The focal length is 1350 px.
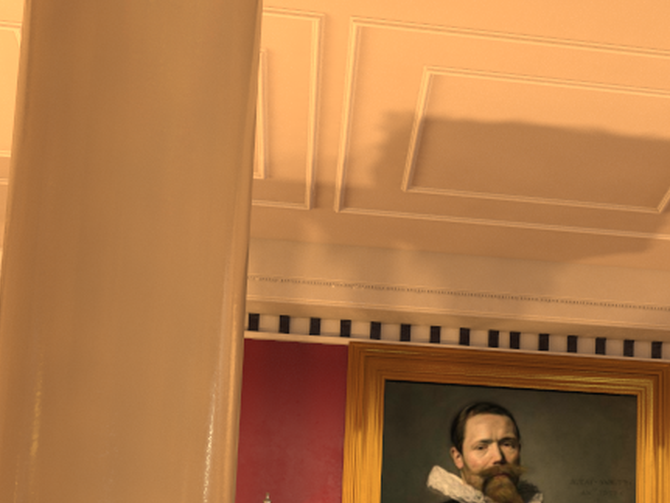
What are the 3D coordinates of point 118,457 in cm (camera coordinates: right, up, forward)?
(-29, -28, 187)

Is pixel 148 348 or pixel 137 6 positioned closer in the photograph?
pixel 148 348

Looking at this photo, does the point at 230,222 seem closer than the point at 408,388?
Yes

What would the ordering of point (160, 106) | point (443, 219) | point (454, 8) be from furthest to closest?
1. point (443, 219)
2. point (454, 8)
3. point (160, 106)

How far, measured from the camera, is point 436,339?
10.6m

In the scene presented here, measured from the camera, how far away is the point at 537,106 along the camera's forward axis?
8.41m

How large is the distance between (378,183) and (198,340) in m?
7.53

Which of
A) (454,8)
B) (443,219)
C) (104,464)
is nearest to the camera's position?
(104,464)

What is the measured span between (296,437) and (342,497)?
1.91ft

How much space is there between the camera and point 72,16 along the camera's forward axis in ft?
7.02

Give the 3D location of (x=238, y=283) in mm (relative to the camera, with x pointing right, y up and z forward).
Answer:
(-144, -50, 2099)

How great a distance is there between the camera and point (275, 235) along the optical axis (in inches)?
407

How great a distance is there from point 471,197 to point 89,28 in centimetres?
755

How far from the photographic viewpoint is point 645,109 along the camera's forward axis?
8.34 meters

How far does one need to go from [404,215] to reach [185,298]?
25.9 feet

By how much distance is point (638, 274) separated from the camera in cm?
1045

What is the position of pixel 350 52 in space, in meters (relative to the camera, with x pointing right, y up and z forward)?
(0.08, 1.06, 8.00)

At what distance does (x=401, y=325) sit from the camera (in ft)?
34.9

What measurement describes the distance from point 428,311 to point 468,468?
121cm

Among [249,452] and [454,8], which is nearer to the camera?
[454,8]

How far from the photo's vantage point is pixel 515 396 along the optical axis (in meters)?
10.4

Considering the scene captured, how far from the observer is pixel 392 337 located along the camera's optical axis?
10620 millimetres

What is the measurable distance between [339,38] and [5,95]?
7.01 feet
